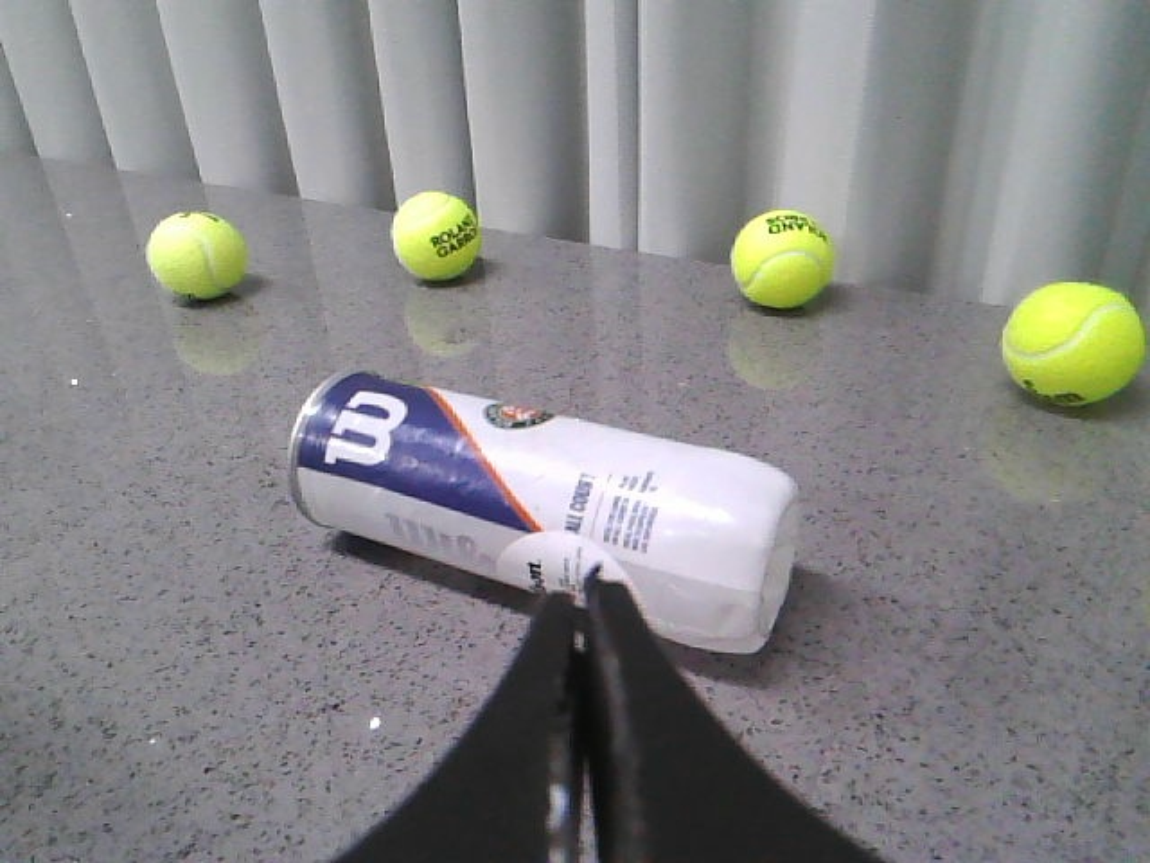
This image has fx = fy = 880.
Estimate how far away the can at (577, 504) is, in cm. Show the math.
Actual size ≈ 21.0 cm
Edges: (299, 414), (790, 574)
Size in pixels = √((790 - 299)² + (574 - 414)²) = 516 px
Depth = focal length · actual size / size in pixels = 880 · 21.0 / 516 = 35.8 cm
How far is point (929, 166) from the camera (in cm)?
63.6
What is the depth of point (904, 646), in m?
0.35
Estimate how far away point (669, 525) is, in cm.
30.6
